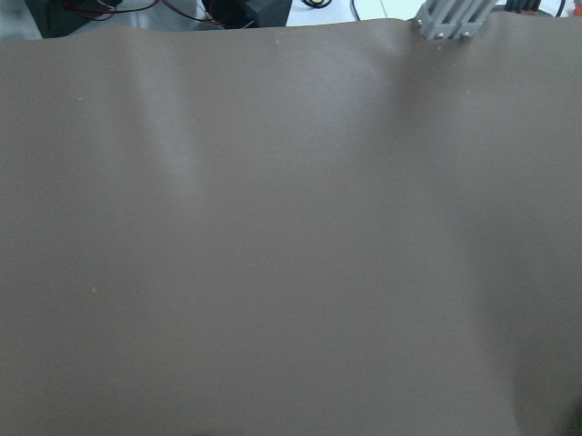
So how far away from us is the spot at pixel column 84, row 192 in this picture?
[a] 1017 mm
[b] 598 mm
[c] 351 mm
c
Is the distance from the camera to the spot at pixel column 449, row 240 greater than the distance to the spot at pixel column 271, row 345?
[a] Yes
[b] No
a
Determine the distance from the spot at pixel column 508, row 273 to the spot at pixel column 271, row 345.
[a] 230 mm
[b] 339 mm
a
How far does the spot at pixel column 206, row 174 lie from the point of view of this shot?
[a] 657 mm
[b] 374 mm
[c] 1152 mm
b
Answer this for the image: the spot at pixel column 538, row 66 closer to the camera than the spot at pixel column 508, row 273?
[a] No
[b] Yes
a
Where along the depth axis is the spot at pixel column 110, row 213, counting from the camera?
[a] 212 mm
[b] 128 mm
[c] 576 mm
[d] 349 mm
d
